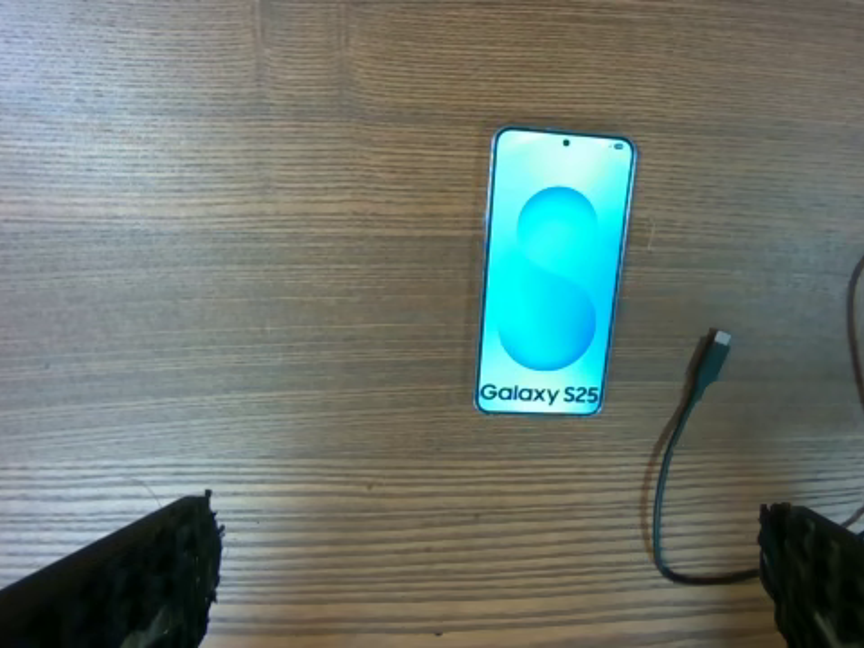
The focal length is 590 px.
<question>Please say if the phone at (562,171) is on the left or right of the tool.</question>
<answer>Right</answer>
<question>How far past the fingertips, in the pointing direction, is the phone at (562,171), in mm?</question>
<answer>About 215 millimeters</answer>
